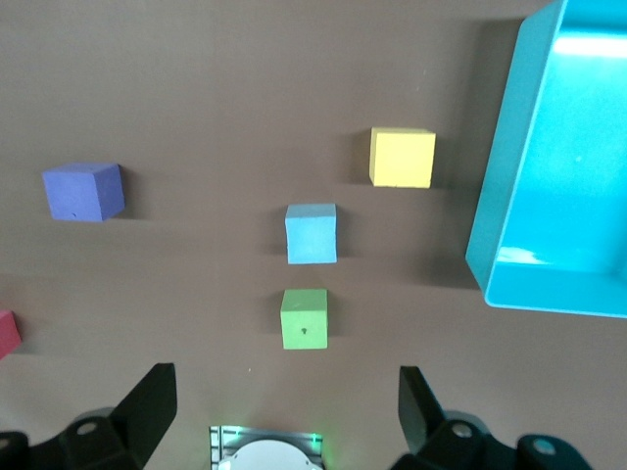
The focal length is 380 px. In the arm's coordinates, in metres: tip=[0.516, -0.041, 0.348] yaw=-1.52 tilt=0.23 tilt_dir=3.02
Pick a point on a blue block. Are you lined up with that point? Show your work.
Blue block: at (310, 222)
Spot straight below the gripper: (315, 191)
Gap right in the picture ≈ -0.005 m
Gap up in the picture ≈ -0.024 m
Picture right, in the arm's axes = (cos(yaw), sin(yaw)) = (cos(-1.52), sin(-1.52)) = (0.051, -0.999)
Picture up, in the arm's axes = (-sin(yaw), cos(yaw)) = (0.999, 0.051)
Move = gap right × picture right + gap up × picture up = -0.005 × (0.051, -0.999) + (-0.024) × (0.999, 0.051) = (-0.024, 0.004) m
New position = tip + move = (0.516, -0.041) + (-0.024, 0.004) = (0.492, -0.037) m
Distance to move = √((-0.024)² + 0.004²) = 0.024 m
Lined up (within 0.02 m)? 0.024 ≥ 0.02, so no
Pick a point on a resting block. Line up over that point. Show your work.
Resting block: at (83, 191)
Spot straight below the gripper: (315, 191)
Gap right in the picture ≈ -0.272 m
Gap up in the picture ≈ 0.014 m
Picture right, in the arm's axes = (cos(yaw), sin(yaw)) = (cos(-1.52), sin(-1.52)) = (0.051, -0.999)
Picture up, in the arm's axes = (-sin(yaw), cos(yaw)) = (0.999, 0.051)
Move = gap right × picture right + gap up × picture up = -0.272 × (0.051, -0.999) + 0.014 × (0.999, 0.051) = (0.000, 0.272) m
New position = tip + move = (0.516, -0.041) + (0.000, 0.272) = (0.516, 0.231) m
Distance to move = √(0.000² + 0.272²) = 0.272 m
Lined up before moving (within 0.02 m)? 0.272 ≥ 0.02, so no
